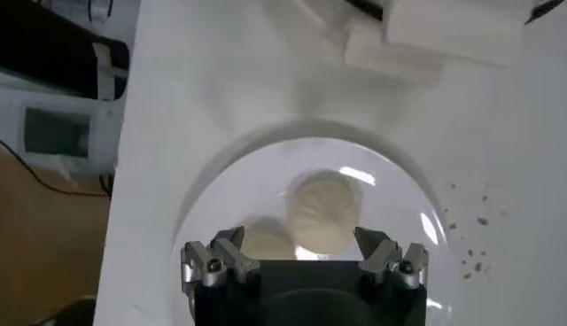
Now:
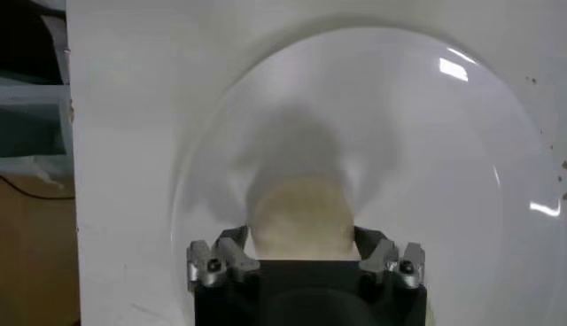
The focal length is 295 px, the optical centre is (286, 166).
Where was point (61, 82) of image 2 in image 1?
[97, 98]
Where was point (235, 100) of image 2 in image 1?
[231, 174]
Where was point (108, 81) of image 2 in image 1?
[147, 144]
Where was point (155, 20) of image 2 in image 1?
[186, 107]
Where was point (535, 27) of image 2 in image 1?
[459, 148]
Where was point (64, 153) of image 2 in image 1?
[86, 157]
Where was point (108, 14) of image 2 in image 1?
[155, 98]
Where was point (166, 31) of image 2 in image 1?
[193, 115]
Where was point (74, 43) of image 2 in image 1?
[129, 115]
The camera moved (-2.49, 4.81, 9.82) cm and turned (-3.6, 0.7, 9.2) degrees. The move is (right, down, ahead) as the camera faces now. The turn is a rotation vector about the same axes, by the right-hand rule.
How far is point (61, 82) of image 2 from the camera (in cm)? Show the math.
In image 1: (97, 98)
Lens distortion: small
With the camera's turn undone = (97, 98) rotated by (3.6, -0.7, -9.2) degrees = (79, 110)
Disparity in y = 110 - 82 = 28 px
Pixels from centre = 110 - 166 = -56 px
Depth = (focal length * move down - pixels from centre * move ahead) / disparity = (295 * 4.81 - (-56) * 9.82) / 28 = (1418.95 - (-549.92)) / 28 = 1968.87 / 28 = 70.3 cm
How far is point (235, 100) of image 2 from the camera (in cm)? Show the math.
In image 1: (231, 174)
Lens distortion: small
With the camera's turn undone = (231, 174) rotated by (3.6, -0.7, -9.2) degrees = (228, 165)
Disparity in y = 165 - 100 = 65 px
Pixels from centre = 165 - 166 = -1 px
Depth = (focal length * move down - pixels from centre * move ahead) / disparity = (295 * 4.81 - (-1) * 9.82) / 65 = (1418.95 - (-9.82)) / 65 = 1428.77 / 65 = 22.0 cm
